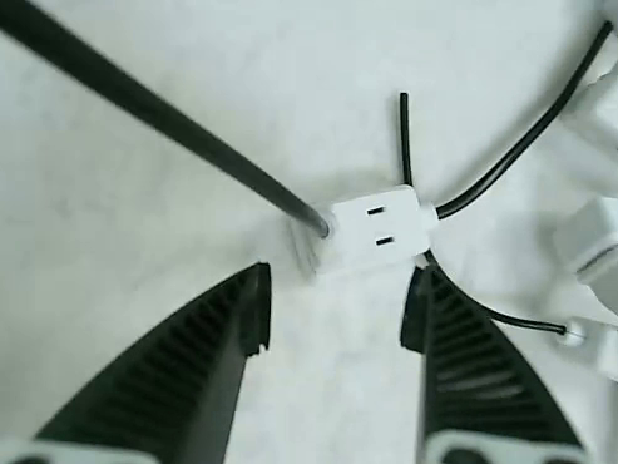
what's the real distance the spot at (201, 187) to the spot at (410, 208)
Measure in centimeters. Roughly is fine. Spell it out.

eight centimetres

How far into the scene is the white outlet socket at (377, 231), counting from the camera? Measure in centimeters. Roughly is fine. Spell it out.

twenty-one centimetres

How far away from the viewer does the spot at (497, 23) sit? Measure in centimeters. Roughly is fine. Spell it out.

twenty-five centimetres

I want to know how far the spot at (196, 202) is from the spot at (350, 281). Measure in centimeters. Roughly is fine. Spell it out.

seven centimetres

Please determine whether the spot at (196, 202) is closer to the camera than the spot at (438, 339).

no

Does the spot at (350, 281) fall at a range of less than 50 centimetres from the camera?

yes

